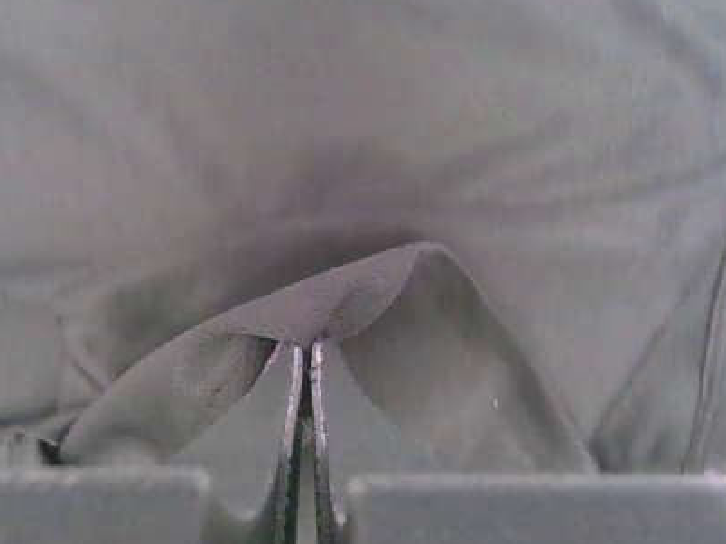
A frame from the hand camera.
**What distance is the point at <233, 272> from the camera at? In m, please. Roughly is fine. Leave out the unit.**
0.21

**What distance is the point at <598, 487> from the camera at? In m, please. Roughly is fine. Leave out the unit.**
0.03

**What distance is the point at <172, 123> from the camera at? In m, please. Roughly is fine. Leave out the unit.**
0.19

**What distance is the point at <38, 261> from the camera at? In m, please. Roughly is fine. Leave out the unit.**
0.21

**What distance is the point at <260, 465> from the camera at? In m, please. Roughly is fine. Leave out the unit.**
0.08

